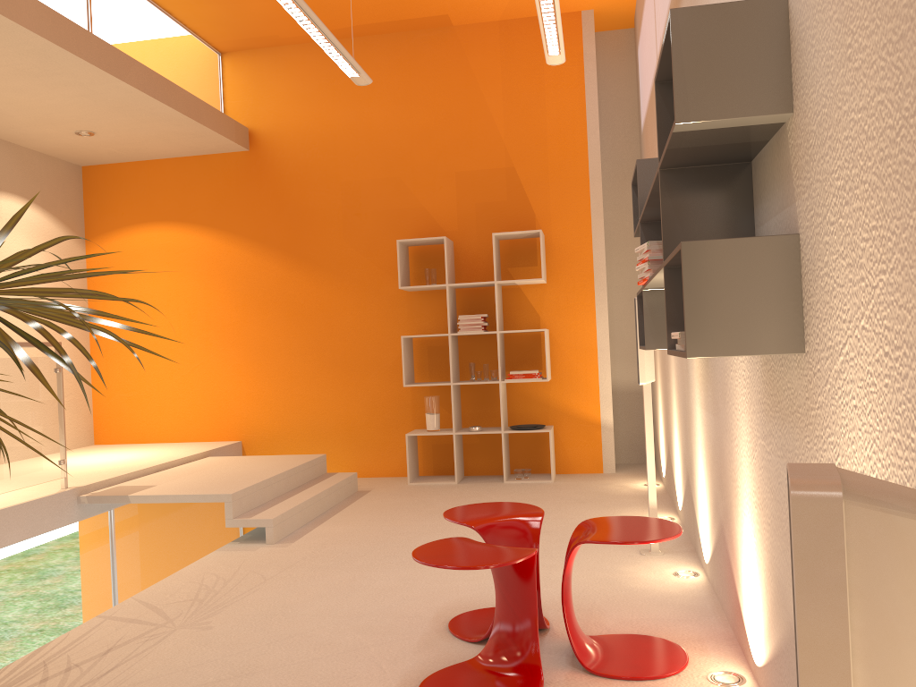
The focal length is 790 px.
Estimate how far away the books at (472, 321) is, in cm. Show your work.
Edges: (458, 321), (486, 321)
Physical size ~ 22.8 cm
Apparent size = 486 - 458 = 28 px
Distance = focal length * physical size / apparent size = 790 * 22.8 / 28 = 643.3 cm
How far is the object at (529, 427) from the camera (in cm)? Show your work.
Edges: (509, 427), (545, 427)
Physical size ~ 29.0 cm
Apparent size = 545 - 509 = 36 px
Distance = focal length * physical size / apparent size = 790 * 29.0 / 36 = 636.4 cm
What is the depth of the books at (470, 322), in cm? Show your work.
Edges: (457, 323), (488, 322)
Physical size ~ 25.3 cm
Apparent size = sqrt((488 - 457)**2 + (323 - 322)**2) = 31 px
Distance = focal length * physical size / apparent size = 790 * 25.3 / 31 = 644.7 cm
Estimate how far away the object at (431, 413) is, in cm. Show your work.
Edges: (432, 396), (433, 430)
Physical size ~ 29.0 cm
Apparent size = sqrt((433 - 432)**2 + (430 - 396)**2) = 34 px
Distance = focal length * physical size / apparent size = 790 * 29.0 / 34 = 673.8 cm
